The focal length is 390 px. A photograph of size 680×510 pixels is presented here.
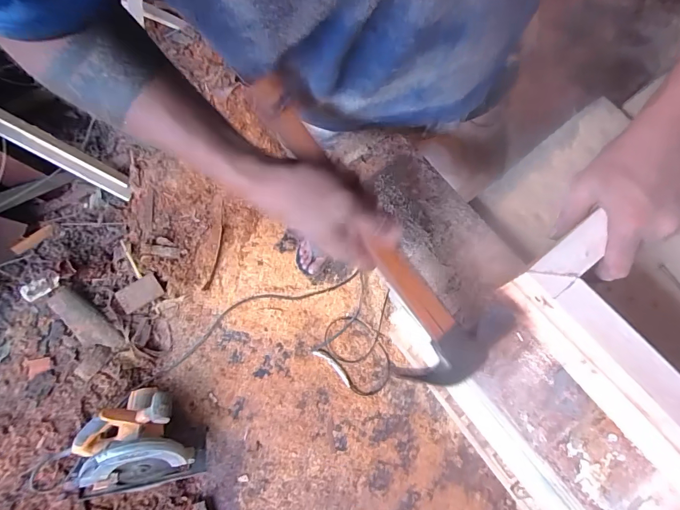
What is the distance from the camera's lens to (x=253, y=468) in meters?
1.143

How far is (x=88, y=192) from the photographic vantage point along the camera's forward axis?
4.157ft

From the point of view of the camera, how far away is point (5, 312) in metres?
1.142

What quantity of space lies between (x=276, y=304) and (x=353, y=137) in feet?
2.805

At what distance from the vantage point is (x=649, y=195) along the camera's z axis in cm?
29.3

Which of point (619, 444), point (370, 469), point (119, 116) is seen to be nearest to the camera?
point (119, 116)

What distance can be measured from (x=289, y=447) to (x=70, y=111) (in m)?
1.286

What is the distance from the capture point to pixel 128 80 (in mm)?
282

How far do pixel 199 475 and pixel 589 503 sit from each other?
108.2 centimetres

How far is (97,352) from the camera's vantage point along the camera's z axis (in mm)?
1159

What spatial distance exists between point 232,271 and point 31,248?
0.607 metres

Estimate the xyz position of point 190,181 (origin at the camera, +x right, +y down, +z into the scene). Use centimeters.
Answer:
(-50.3, -25.0, 131.5)

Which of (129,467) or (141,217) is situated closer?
(129,467)

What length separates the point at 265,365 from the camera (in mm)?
1206

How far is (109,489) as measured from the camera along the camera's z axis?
1.005m

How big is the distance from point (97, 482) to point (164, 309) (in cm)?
48.6

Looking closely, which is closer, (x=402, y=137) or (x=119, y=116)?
(x=119, y=116)

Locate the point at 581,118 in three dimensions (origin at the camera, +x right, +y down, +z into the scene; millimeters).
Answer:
(301, -171, 477)

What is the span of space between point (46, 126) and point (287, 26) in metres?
1.291

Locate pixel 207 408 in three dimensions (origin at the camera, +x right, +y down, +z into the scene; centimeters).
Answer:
(-40.5, 46.8, 119.1)

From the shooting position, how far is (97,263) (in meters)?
1.267

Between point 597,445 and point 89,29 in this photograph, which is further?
point 597,445

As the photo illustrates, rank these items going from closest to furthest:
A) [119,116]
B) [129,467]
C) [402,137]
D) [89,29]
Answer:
1. [89,29]
2. [119,116]
3. [402,137]
4. [129,467]
